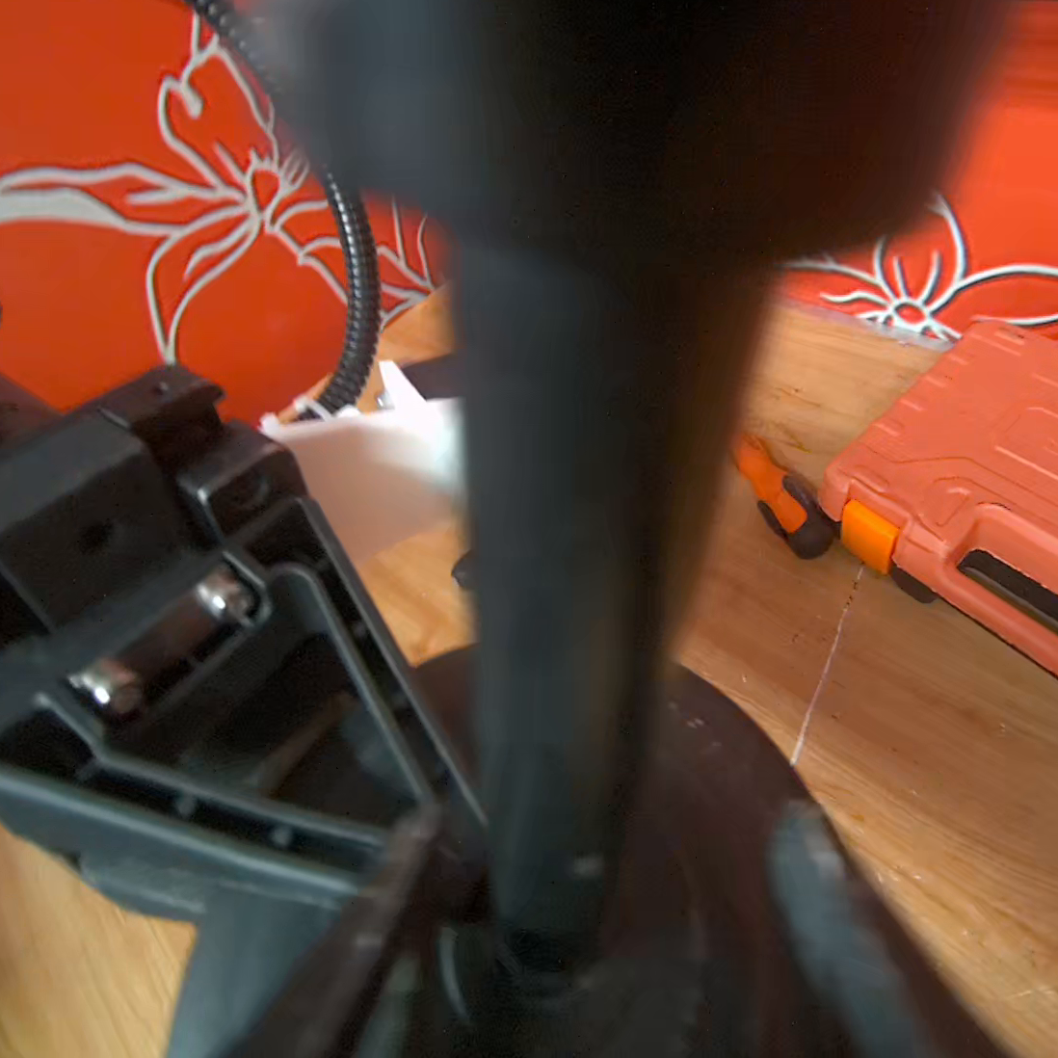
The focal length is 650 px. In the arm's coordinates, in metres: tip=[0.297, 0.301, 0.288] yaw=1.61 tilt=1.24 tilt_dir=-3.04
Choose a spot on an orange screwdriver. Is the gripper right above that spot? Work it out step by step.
Orange screwdriver: at (780, 499)
Spot straight below the gripper: (730, 1051)
Error right in the image ≈ 0.066 m
Error up in the image ≈ 0.259 m
Image right, in the arm's axes = (cos(yaw), sin(yaw)) = (cos(1.61), sin(1.61)) = (-0.039, 0.999)
Image up, in the arm's axes = (-sin(yaw), cos(yaw)) = (-0.999, -0.039)
Move = error right × image right + error up × image up = 0.066 × (-0.039, 0.999) + 0.259 × (-0.999, -0.039) = (-0.261, 0.056) m
Target = tip + move = (0.297, 0.301) + (-0.261, 0.056) = (0.036, 0.357) m
Distance to move = √((-0.261)² + 0.056²) = 0.267 m
Lined up (within 0.02 m)? 0.267 ≥ 0.02, so no
